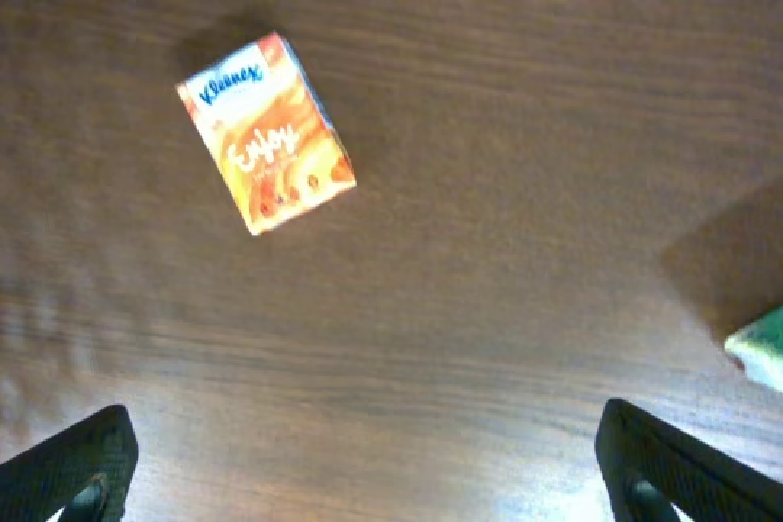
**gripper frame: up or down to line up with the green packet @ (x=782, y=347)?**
down

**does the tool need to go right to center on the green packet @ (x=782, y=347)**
yes

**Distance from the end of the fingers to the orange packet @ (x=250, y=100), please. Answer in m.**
roughly 0.160 m

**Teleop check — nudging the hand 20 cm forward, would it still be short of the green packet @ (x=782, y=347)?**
no

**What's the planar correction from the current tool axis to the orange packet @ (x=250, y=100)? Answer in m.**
0.052 m left; 0.045 m up

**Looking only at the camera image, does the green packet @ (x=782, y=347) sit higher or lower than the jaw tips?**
higher

